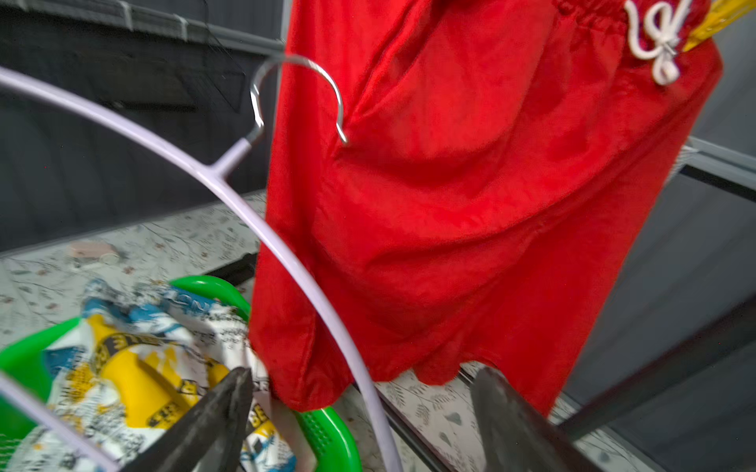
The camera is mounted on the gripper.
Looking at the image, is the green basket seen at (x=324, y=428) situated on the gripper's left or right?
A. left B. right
A

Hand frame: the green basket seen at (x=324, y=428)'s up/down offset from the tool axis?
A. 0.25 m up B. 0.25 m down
B

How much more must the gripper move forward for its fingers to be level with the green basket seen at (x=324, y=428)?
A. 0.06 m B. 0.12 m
B

